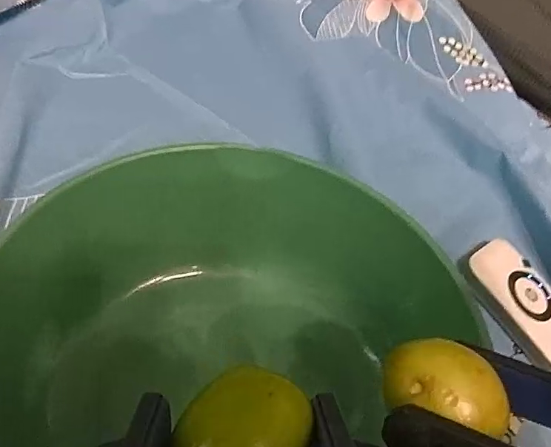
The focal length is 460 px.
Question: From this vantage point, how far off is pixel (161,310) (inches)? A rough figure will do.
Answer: 9

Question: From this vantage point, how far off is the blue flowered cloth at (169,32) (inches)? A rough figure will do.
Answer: 17

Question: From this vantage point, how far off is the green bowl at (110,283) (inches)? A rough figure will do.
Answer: 8

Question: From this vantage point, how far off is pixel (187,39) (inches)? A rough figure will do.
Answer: 17

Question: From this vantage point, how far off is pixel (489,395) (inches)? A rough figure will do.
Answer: 5

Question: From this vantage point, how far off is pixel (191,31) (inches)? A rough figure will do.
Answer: 18

